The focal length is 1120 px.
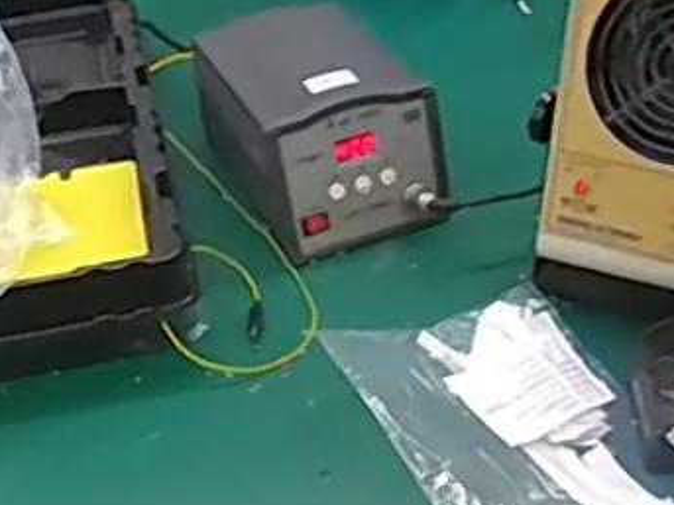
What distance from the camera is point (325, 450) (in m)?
0.64

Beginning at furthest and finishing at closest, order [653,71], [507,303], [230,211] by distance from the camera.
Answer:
1. [230,211]
2. [507,303]
3. [653,71]

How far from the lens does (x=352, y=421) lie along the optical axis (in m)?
0.66

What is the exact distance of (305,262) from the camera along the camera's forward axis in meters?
0.77

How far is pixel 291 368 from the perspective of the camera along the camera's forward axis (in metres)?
0.70

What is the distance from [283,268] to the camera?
76.8 centimetres

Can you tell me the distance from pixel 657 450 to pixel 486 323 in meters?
0.13

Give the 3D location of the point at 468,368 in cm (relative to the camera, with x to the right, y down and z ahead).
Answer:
(7.9, 6.9, 67.1)

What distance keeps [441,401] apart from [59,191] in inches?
11.87

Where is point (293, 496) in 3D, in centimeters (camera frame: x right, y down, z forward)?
(-2.4, 13.6, 62.4)

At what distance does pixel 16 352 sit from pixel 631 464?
0.38m

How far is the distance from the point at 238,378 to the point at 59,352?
0.382ft

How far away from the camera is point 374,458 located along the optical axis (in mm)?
631

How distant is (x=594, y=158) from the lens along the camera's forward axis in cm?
66.3

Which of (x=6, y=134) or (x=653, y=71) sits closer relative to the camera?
(x=653, y=71)

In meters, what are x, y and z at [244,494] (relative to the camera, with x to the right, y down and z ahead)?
(-0.052, 0.137, 0.631)

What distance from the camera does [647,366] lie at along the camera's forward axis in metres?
0.66

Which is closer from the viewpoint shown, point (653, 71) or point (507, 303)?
point (653, 71)

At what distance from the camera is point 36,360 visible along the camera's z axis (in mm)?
699

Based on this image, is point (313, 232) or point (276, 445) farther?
point (313, 232)

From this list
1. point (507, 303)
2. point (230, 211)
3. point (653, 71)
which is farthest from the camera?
point (230, 211)

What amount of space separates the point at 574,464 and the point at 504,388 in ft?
0.21

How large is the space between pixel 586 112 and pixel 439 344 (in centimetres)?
16.2
